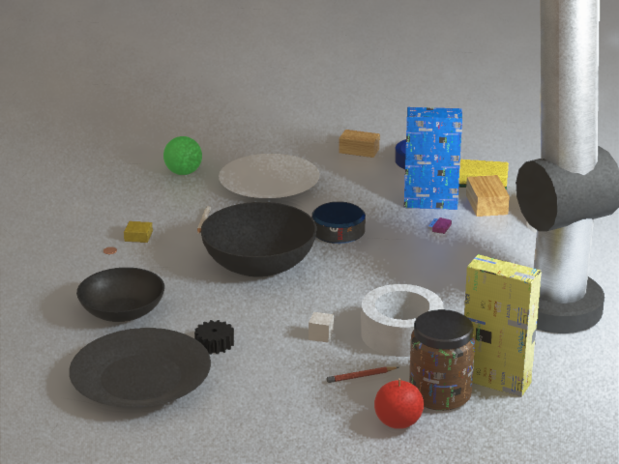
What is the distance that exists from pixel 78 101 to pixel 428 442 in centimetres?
122.4

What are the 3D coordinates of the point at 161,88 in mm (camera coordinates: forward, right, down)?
(2681, -293, -284)

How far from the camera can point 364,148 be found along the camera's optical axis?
2396 mm

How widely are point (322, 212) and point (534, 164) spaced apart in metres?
0.431

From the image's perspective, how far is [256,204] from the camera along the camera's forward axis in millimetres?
2119

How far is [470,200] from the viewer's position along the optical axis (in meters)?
2.240

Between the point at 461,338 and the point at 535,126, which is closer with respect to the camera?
the point at 461,338

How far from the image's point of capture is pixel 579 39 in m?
1.745

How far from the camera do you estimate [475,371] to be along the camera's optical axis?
70.19 inches

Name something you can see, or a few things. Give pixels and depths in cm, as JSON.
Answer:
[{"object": "cube", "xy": [320, 327], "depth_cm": 187.1}, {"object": "block", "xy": [137, 231], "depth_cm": 212.4}]

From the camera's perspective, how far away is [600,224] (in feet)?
7.147

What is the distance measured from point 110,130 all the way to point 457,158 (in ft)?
2.262

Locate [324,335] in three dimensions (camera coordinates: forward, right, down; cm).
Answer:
(187.6, 2.1, 14.4)

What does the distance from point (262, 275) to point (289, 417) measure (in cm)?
32.8

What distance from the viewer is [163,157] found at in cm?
232.1

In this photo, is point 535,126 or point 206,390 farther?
point 535,126

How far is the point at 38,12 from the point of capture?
307.6 cm

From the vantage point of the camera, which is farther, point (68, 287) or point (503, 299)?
point (68, 287)
